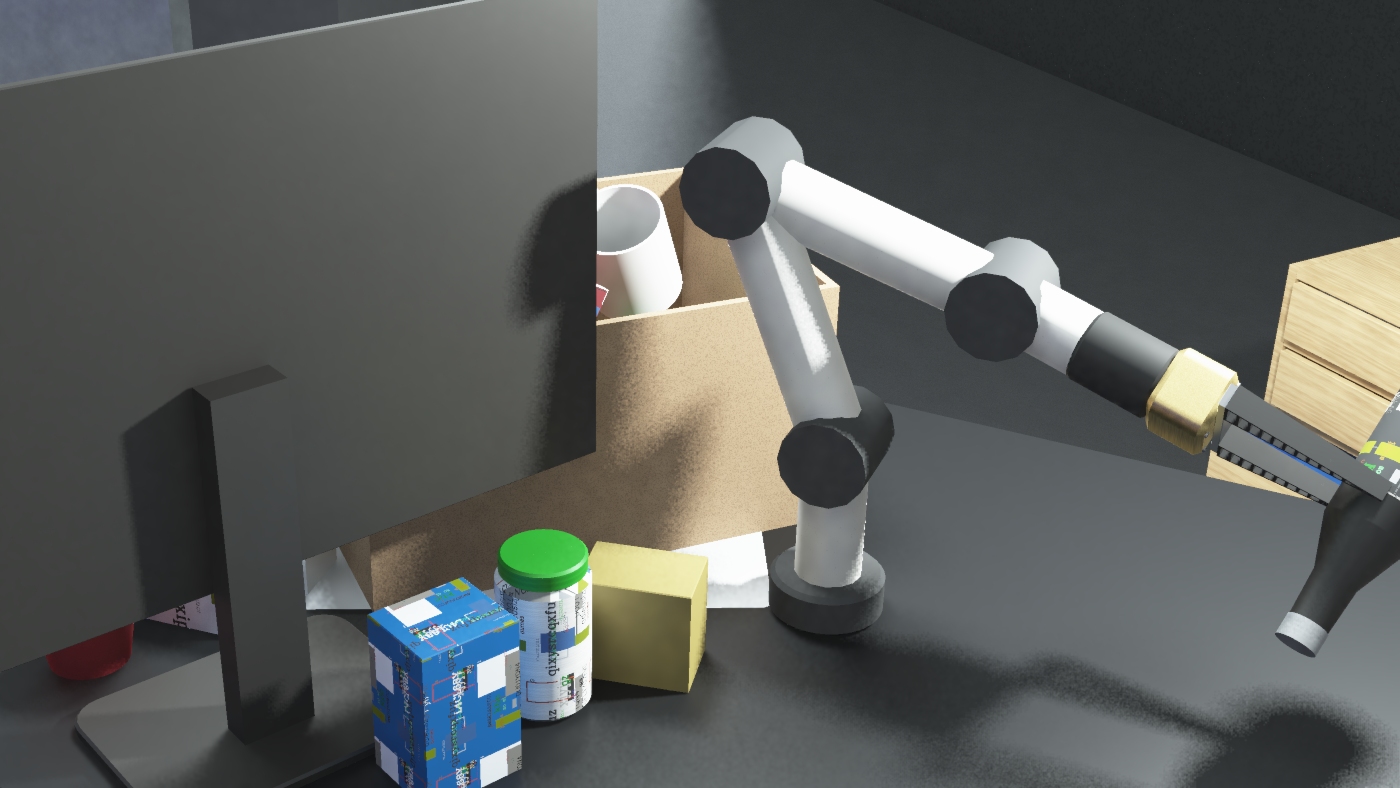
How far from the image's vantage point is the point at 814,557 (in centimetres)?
144.2

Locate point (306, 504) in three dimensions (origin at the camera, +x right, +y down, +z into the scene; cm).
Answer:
(-27.3, 7.7, 128.6)

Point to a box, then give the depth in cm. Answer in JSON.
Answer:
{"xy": [647, 615], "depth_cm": 135.7}

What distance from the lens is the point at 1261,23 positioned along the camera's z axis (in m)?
4.445

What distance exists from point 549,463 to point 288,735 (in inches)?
11.11

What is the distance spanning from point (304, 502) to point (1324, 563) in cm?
69.9

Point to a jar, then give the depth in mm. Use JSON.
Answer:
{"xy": [549, 619], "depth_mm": 1298}

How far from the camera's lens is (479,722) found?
4.103 ft

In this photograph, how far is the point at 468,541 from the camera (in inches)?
57.83

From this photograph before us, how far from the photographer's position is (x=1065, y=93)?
16.358ft

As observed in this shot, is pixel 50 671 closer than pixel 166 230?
No

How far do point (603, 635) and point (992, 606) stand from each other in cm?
33.2

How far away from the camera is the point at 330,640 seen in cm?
141.1

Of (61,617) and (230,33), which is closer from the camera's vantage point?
(61,617)

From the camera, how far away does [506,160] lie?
1291mm

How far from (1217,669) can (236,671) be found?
28.85 inches

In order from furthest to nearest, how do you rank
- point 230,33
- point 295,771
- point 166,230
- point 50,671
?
1. point 230,33
2. point 50,671
3. point 295,771
4. point 166,230

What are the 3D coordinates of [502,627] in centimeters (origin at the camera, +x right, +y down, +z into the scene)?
(-13.1, 15.5, 123.2)

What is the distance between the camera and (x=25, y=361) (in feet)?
3.635
